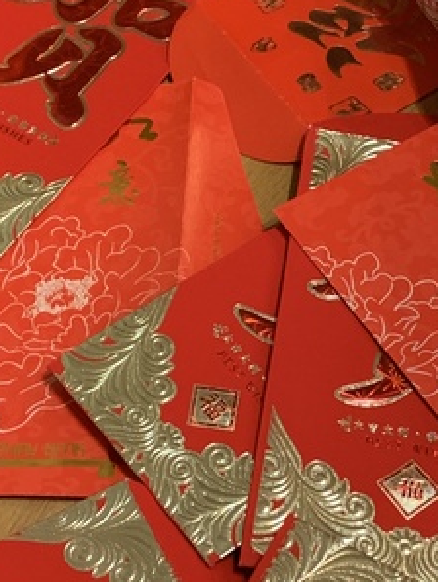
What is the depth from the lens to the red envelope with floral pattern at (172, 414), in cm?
64.1
